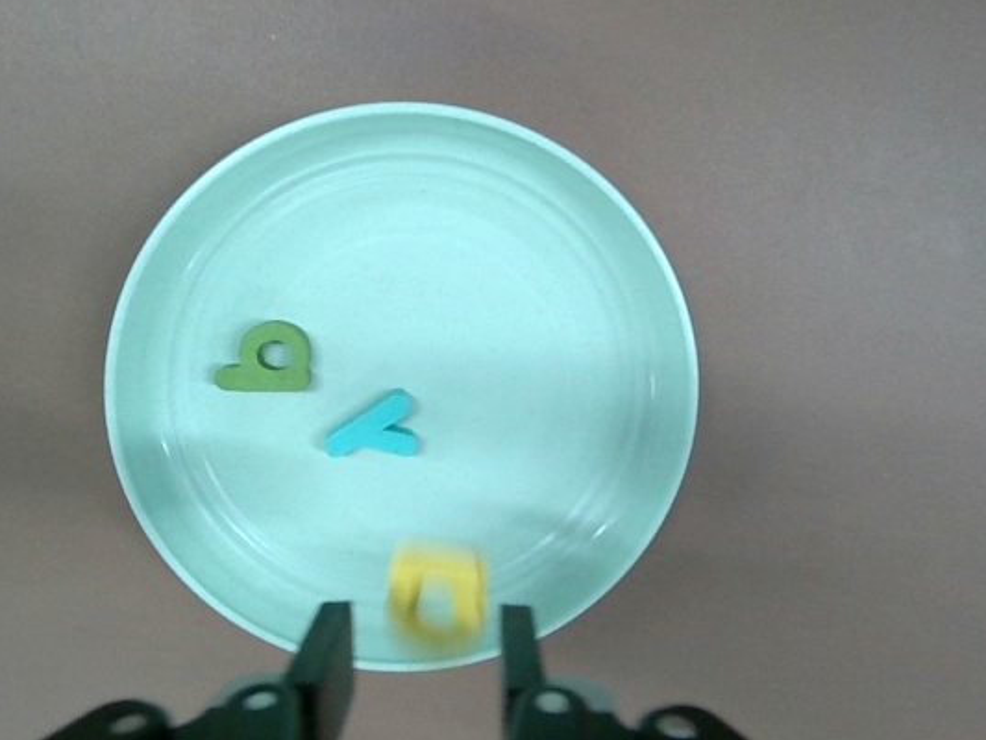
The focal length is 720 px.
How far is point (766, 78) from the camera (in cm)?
25.1
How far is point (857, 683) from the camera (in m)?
0.32
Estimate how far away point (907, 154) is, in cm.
26.2
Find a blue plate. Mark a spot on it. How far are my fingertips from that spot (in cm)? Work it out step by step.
Where the fingertips would meet: pixel (429, 648), depth ≈ 16.4 cm
Blue plate: pixel (461, 269), depth ≈ 25.2 cm
Forward = object depth - fingertip depth = 25.2 - 16.4 = 8.8 cm
Right of the fingertips ≈ 0.6 cm
Down from the fingertips ≈ -10.1 cm
Distance = √(forward² + right² + down²) = √(8.8² + 0.6² + (-10.1)²) = 13.4 cm
